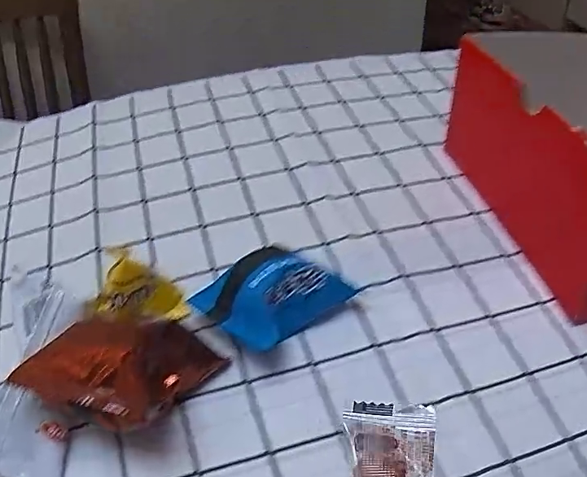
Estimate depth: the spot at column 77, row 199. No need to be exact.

0.46 metres

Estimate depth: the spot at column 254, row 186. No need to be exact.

0.46 metres

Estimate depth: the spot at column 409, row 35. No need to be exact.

1.40 metres

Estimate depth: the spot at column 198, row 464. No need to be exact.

0.29 metres

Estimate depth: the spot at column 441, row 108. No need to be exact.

0.55 metres

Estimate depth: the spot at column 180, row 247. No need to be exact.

0.41 metres

